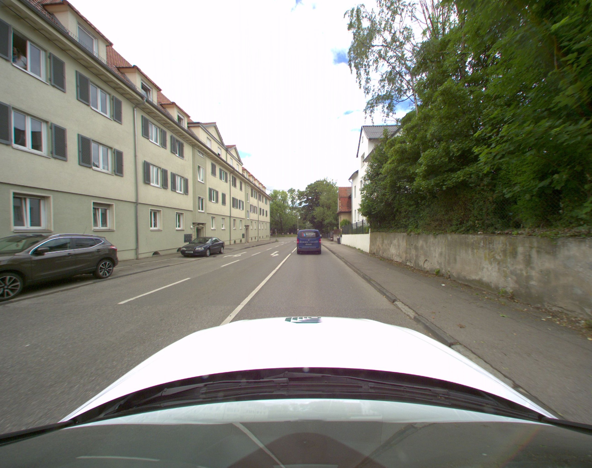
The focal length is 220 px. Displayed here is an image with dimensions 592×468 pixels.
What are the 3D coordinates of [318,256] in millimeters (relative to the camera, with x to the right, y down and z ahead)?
(1205, 1596, 14796)

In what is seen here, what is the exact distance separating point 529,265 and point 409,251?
532 cm

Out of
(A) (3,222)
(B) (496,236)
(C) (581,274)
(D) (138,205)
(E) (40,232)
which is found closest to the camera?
(C) (581,274)

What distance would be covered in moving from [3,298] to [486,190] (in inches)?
501

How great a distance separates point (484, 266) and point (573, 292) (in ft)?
6.25

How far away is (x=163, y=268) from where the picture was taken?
1080 centimetres

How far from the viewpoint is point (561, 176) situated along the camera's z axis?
4.05 metres

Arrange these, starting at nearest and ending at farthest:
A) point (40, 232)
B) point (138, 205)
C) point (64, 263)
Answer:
point (64, 263) < point (40, 232) < point (138, 205)

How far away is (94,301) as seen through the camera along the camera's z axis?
546cm

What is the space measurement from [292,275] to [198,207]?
16.1 m

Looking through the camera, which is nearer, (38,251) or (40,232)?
(38,251)

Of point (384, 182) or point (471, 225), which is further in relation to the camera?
point (384, 182)

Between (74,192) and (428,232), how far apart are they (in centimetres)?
1504

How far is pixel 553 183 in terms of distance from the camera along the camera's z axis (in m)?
4.56

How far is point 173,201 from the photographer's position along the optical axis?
1724cm

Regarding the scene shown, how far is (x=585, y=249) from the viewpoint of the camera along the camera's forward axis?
138 inches

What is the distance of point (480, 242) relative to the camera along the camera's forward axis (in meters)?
5.71

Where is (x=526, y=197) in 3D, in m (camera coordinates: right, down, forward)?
(5.04, -0.77, 4.94)

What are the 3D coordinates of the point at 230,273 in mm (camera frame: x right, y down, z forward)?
(-2777, 1608, 8874)

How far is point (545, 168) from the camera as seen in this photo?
4652 millimetres

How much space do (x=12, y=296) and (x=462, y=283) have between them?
11.7 m

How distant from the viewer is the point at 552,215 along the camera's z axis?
14.7 ft

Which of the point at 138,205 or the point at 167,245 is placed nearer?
the point at 138,205
